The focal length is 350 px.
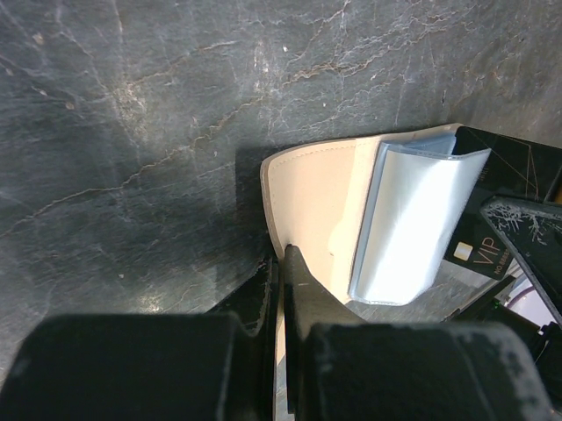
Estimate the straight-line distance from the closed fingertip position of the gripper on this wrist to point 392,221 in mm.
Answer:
65

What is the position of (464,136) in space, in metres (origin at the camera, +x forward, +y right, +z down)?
(0.199, 0.104, -0.044)

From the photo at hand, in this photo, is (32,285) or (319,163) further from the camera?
(319,163)

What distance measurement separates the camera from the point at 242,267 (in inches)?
5.71

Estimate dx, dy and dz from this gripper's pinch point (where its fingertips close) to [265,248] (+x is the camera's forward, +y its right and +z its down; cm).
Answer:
(0.1, -0.7, -0.4)

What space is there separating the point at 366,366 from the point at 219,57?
0.097 m

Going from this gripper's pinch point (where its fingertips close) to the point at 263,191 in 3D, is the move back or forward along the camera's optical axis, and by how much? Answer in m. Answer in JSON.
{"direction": "back", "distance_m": 0.021}

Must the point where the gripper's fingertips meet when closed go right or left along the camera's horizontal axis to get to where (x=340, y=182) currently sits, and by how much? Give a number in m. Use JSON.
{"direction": "right", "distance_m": 0.027}

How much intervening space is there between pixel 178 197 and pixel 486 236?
7.18 inches

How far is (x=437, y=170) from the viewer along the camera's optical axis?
16.1 cm

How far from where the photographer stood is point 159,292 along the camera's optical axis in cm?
12.3

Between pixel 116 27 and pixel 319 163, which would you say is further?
pixel 319 163

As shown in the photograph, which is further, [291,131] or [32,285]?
[291,131]

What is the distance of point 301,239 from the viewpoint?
0.154 meters

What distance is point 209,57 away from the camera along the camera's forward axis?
100 mm

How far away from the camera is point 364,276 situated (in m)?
0.197

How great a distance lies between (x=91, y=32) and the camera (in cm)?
8.0

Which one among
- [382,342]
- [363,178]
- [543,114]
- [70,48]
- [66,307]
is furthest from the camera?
[543,114]

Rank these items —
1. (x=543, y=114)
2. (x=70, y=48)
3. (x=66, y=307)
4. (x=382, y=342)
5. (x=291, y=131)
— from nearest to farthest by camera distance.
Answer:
(x=382, y=342), (x=70, y=48), (x=66, y=307), (x=291, y=131), (x=543, y=114)

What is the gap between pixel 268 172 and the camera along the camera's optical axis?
0.125 m

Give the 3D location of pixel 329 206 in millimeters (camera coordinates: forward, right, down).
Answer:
(160, 20, -2)

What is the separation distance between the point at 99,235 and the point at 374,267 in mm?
140

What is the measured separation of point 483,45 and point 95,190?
0.213m

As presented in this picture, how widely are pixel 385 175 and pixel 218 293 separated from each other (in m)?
0.097

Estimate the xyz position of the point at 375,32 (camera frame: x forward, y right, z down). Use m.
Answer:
(0.138, 0.036, -0.072)

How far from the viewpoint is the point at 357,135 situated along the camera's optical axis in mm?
157
